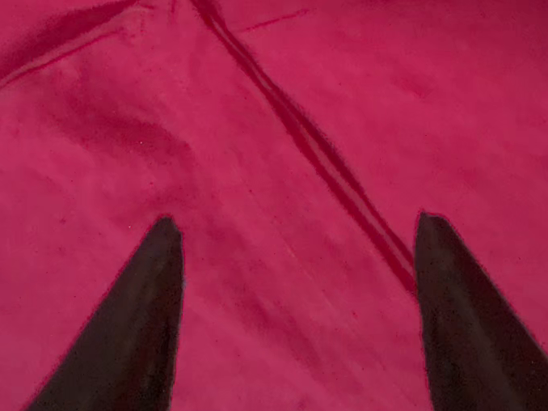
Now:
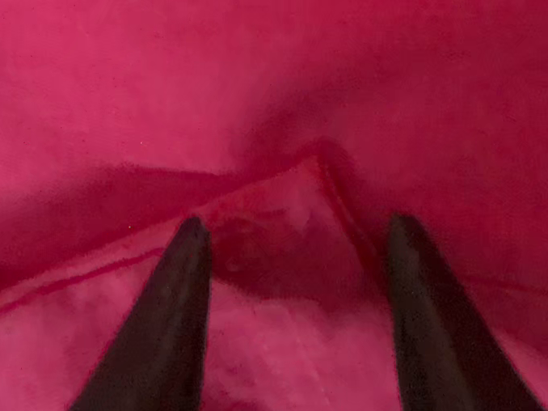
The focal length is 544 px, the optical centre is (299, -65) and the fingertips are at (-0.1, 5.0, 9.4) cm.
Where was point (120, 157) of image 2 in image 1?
[65, 8]
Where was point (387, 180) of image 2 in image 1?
out of view
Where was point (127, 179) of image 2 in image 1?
[68, 18]
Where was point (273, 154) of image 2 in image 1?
out of view
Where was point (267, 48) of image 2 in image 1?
out of view
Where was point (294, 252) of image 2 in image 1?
[168, 29]
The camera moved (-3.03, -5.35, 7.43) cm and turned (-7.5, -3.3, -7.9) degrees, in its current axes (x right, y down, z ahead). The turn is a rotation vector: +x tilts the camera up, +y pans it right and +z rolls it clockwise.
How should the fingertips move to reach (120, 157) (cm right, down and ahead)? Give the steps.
Match in image 1: (65, 8)
Lens distortion: small
Corrected for the turn = (65, 8) rotated by (7.5, 3.3, 7.9) degrees = (100, -94)
Disparity in y = -94 − 157 = -251 px
Pixels from centre = -94 − (-65) = -29 px
Depth = (focal length × move down − pixels from centre × move ahead) ÷ disparity = (544 × (-5.35) − (-29) × 7.43) ÷ (-251) = (-2910.4 − (-215.47)) ÷ (-251) = -2694.93 ÷ (-251) = 10.7 cm
Right of the camera ≈ -3.5 cm
Down from the camera ≈ 4.1 cm
From the fingertips = (right, down, depth) − fingertips = (-3.5, 4.1, 10.7) − (-0.1, 5.0, 9.4) = (-3.4, -0.9, 1.3) cm
If I closed now, would that point be between the fingertips? no
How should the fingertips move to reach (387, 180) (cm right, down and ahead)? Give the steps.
Match in image 1: out of view, so can't triangulate
Depth by eye ≈ 9.4 cm
Right of the camera ≈ 1.5 cm
Down from the camera ≈ 4.0 cm
From the fingertips = (right, down, depth) − fingertips = (1.5, 4.0, 9.4) − (-0.1, 5.0, 9.4) = (1.6, -1.0, 0.0) cm
If I closed now, would that point be between the fingertips? yes
